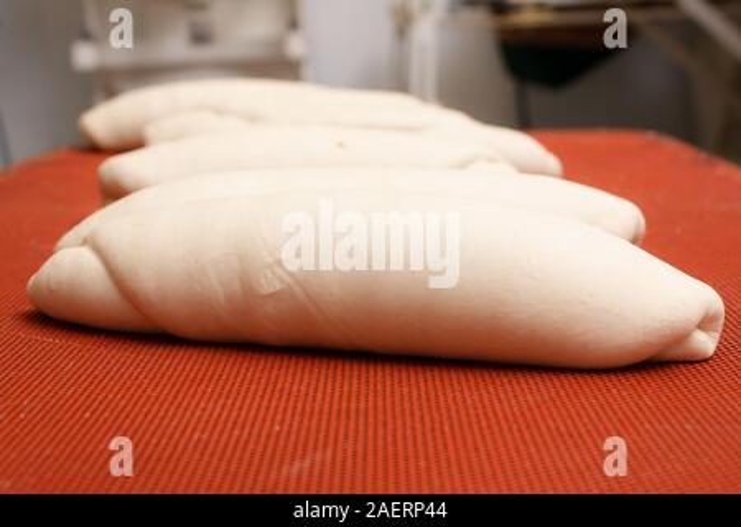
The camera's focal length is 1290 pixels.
| camera depth of the uncooked dough loaf at 384,310 (centimeters) | 55 |
| the uncooked dough loaf at 384,310 length (centimeters) | 29 |
